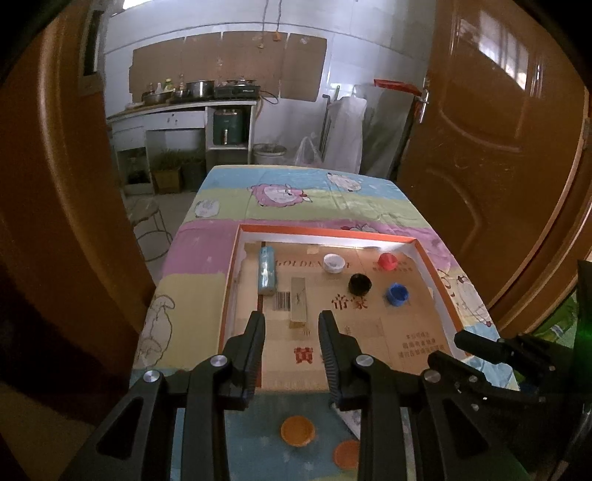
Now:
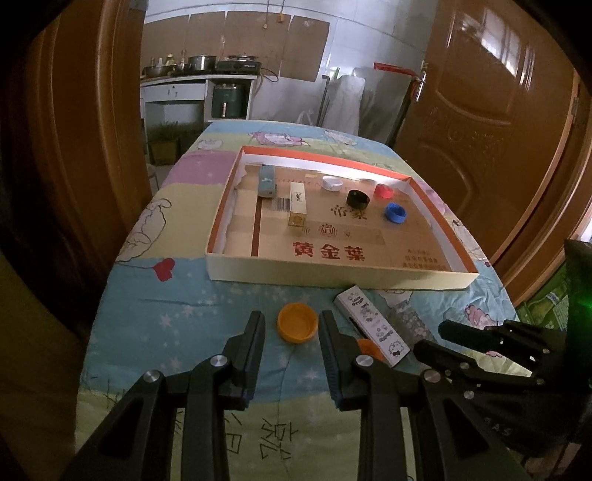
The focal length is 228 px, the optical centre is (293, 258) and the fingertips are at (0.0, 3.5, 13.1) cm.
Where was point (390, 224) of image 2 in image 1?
[391, 308]
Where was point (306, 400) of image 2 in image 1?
out of view
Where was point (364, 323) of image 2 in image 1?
[354, 426]
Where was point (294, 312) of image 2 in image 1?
[294, 423]
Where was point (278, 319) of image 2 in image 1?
[280, 429]
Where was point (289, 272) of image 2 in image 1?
[290, 382]
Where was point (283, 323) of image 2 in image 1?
[286, 432]
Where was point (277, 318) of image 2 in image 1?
[280, 429]
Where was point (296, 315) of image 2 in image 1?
[296, 425]
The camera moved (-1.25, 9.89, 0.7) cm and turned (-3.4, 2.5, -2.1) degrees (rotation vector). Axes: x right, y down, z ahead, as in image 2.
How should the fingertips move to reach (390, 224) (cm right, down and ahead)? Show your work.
In image 1: (391, 308)
Lens distortion: too large to triangulate
Depth by eye ≈ 28.2 cm
Right of the camera ≈ 12.9 cm
Down from the camera ≈ -4.7 cm
Offset = (right, down, depth) - fingertips = (12.9, -4.7, 28.2) - (0.0, 3.5, 13.1) = (12.9, -8.2, 15.1) cm
If I closed now, would that point be between the fingertips? no
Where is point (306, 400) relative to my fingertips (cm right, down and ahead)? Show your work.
In image 1: out of view, so can't triangulate
Depth by eye ≈ 13.2 cm
Right of the camera ≈ 0.9 cm
Down from the camera ≈ 9.5 cm
Offset = (right, down, depth) - fingertips = (0.9, 9.5, 13.2) - (0.0, 3.5, 13.1) = (0.9, 6.0, 0.1) cm
If I closed now, would that point be between the fingertips? no
